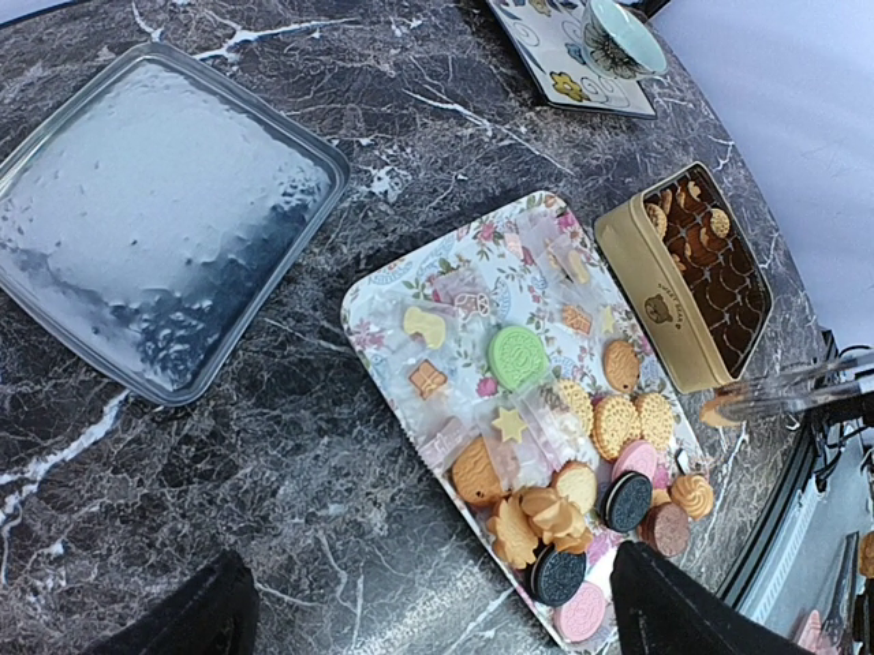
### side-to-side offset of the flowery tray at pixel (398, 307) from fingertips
20 mm left

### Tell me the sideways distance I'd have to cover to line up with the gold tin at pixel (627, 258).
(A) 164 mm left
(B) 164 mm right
B

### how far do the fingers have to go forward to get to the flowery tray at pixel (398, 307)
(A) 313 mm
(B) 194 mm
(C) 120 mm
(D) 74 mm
B

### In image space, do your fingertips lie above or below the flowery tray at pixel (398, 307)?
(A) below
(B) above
A

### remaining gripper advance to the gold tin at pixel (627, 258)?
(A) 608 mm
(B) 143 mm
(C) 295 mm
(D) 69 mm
C

